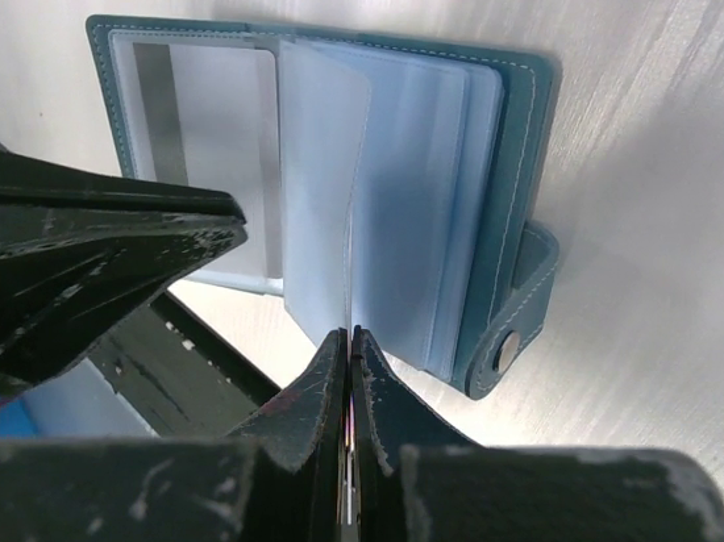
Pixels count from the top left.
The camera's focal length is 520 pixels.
In terms of distance from the camera, does the surface at (130, 61) exceed the surface at (521, 26)? (yes/no) Answer: yes
The surface at (300, 74) or the surface at (86, 403): which one is nearer the camera? Answer: the surface at (300, 74)
Depth to the surface at (539, 221), please. Answer: 0.135 m
What's the camera depth reading for the surface at (549, 154)? Answer: 0.127 m
I'd like the distance from the camera to the surface at (254, 261). Answer: 0.198 m
